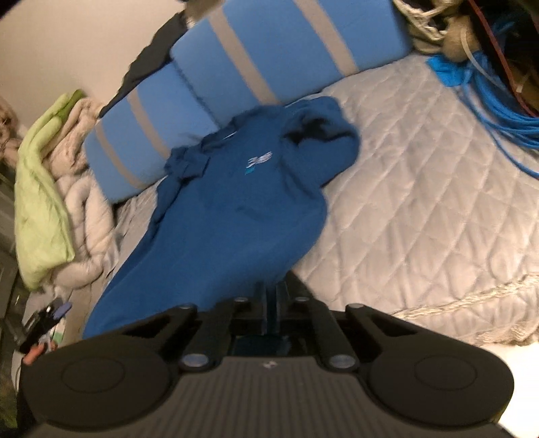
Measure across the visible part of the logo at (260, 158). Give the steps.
Real size ≈ 6.6 cm
Endpoints: (246, 169), (270, 151)
Size in pixels = √((270 - 246)² + (169 - 151)²) = 30 px
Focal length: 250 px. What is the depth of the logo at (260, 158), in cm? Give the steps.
Distance = focal length · real size / size in pixels = 250 · 6.6 / 30 = 55.0 cm
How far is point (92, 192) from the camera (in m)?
0.826
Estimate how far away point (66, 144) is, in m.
0.758
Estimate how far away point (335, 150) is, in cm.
34.8
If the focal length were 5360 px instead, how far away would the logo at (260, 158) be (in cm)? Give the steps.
Distance = focal length · real size / size in pixels = 5360 · 6.6 / 30 = 1179.2 cm
